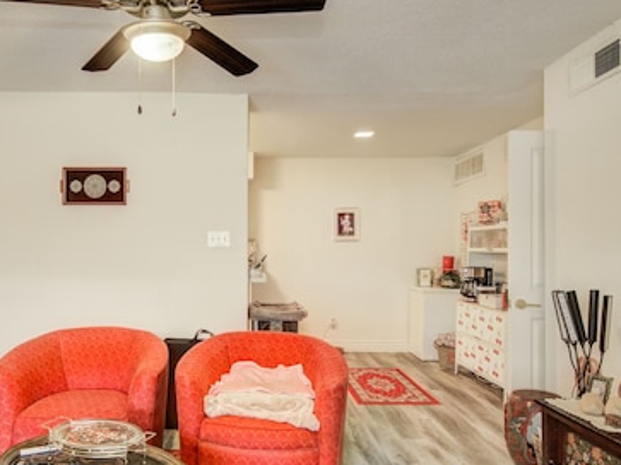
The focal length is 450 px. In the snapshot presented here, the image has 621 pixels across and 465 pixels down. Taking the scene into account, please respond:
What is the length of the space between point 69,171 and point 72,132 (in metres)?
0.31

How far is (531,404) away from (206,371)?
1.87 meters

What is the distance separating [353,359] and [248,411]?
3382 mm

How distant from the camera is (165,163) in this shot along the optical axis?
337cm

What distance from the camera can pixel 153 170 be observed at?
11.0 ft

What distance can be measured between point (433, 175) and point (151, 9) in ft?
16.1

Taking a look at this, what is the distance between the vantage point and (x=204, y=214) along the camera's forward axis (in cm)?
341

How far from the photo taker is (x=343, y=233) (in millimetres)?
5913

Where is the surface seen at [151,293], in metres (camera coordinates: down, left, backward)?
(0.47, 1.25, -3.31)

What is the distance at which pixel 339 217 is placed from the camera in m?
5.91

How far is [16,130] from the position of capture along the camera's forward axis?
10.4ft

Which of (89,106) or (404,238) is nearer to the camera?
(89,106)

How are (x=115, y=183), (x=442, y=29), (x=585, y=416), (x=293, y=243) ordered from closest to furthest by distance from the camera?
(x=585, y=416)
(x=442, y=29)
(x=115, y=183)
(x=293, y=243)

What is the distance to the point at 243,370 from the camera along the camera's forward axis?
2614 mm

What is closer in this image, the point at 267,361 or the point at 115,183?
the point at 267,361

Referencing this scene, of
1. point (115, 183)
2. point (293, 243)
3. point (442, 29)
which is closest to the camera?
point (442, 29)

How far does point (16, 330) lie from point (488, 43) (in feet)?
12.3

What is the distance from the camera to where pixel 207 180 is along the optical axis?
11.2 feet

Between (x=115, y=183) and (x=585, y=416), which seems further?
(x=115, y=183)

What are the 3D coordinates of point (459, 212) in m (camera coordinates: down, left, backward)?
(-0.22, -1.77, -5.96)

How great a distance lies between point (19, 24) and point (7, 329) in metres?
2.18

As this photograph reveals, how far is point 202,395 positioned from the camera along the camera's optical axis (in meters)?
2.22

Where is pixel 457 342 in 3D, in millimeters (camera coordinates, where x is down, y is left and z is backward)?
(1183, -1494, -5001)
